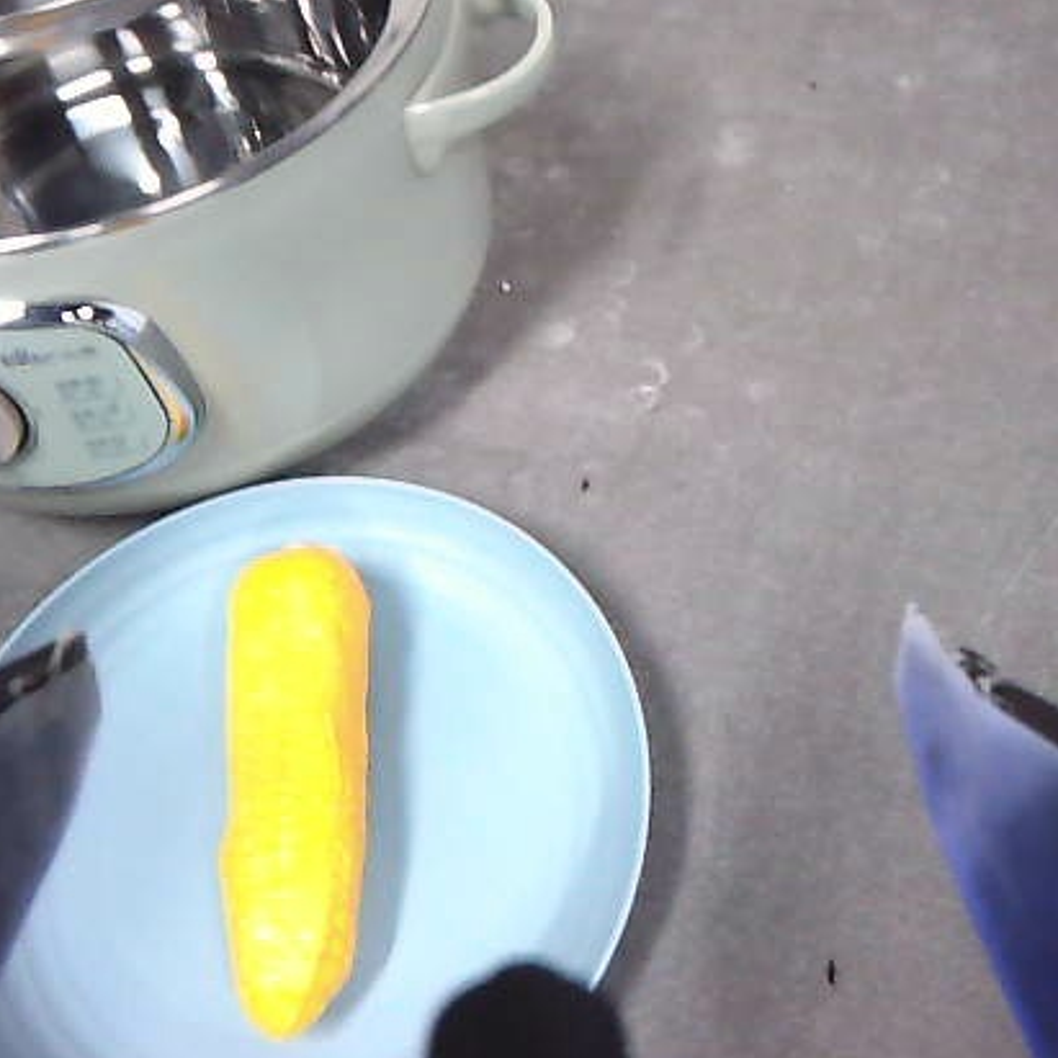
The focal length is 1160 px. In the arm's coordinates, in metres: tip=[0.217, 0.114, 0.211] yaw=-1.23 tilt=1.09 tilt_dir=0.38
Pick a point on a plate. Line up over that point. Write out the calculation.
Plate: pixel (505, 837)
Where the gripper would land: below the image
Gap right in the image ≈ -0.013 m
Gap up in the image ≈ 0.060 m
Image right, in the arm's axes = (cos(yaw), sin(yaw)) = (cos(-1.23), sin(-1.23)) = (0.334, -0.942)
Image up, in the arm's axes = (-sin(yaw), cos(yaw)) = (0.942, 0.334)
Move = gap right · image right + gap up · image up = -0.013 · (0.334, -0.942) + 0.060 · (0.942, 0.334) = (0.052, 0.032) m
Target = tip + move = (0.217, 0.114) + (0.052, 0.032) = (0.269, 0.146) m
Distance to move = √(0.052² + 0.032²) = 0.061 m
Lined up before the move (within 0.02 m)? 0.061 ≥ 0.02, so no
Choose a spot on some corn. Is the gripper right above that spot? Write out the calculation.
Corn: pixel (299, 611)
Where the gripper would land: below the image
Gap right in the image ≈ -0.070 m
Gap up in the image ≈ 0.113 m
Image right, in the arm's axes = (cos(yaw), sin(yaw)) = (cos(-1.23), sin(-1.23)) = (0.334, -0.942)
Image up, in the arm's axes = (-sin(yaw), cos(yaw)) = (0.942, 0.334)
Move = gap right · image right + gap up · image up = -0.070 · (0.334, -0.942) + 0.113 · (0.942, 0.334) = (0.083, 0.104) m
Target = tip + move = (0.217, 0.114) + (0.083, 0.104) = (0.300, 0.218) m
Distance to move = √(0.083² + 0.104²) = 0.133 m
Lined up (within 0.02 m)? 0.133 ≥ 0.02, so no
